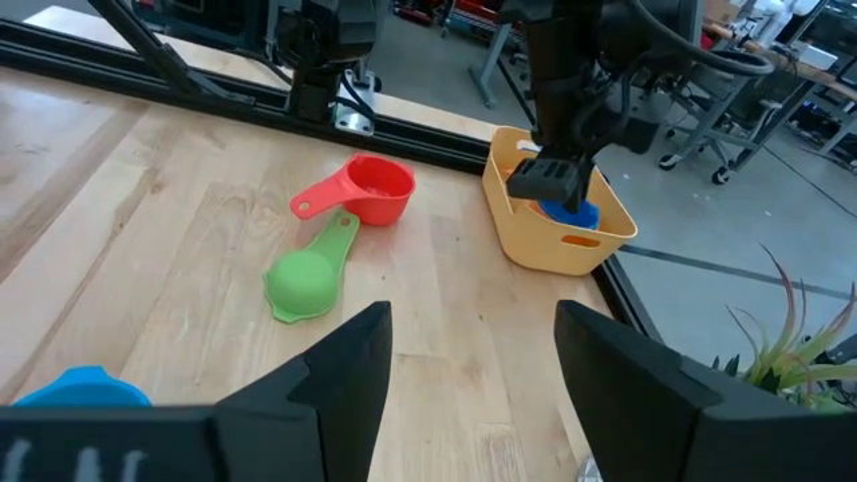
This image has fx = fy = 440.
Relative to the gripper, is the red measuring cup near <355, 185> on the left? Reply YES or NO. YES
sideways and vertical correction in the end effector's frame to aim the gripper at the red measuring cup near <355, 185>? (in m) left by 0.084 metres / down by 0.039 metres
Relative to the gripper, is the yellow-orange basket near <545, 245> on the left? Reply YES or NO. NO
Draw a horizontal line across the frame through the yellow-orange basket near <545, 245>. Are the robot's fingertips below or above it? below
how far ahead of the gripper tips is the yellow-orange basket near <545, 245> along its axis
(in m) 0.335 metres
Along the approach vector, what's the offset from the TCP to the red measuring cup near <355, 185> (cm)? 32.1 centimetres
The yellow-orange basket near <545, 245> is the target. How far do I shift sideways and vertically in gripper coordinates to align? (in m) right by 0.111 metres / down by 0.107 metres
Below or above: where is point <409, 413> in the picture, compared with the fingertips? below
